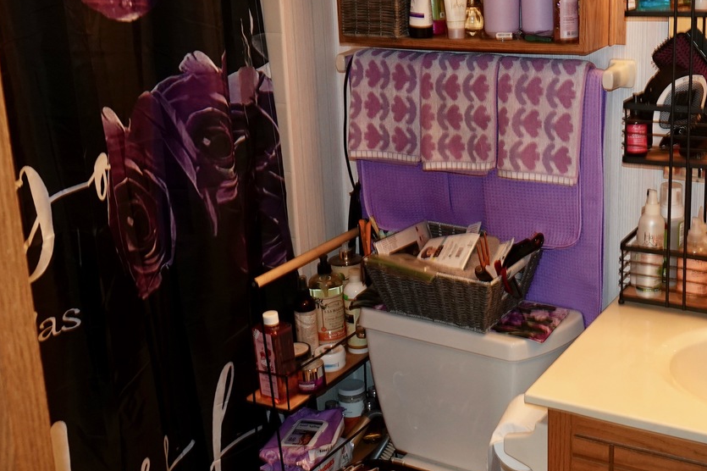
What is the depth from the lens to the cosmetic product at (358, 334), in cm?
206.0
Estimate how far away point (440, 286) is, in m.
1.82
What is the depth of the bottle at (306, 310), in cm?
200.1
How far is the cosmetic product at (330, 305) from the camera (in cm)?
204.0
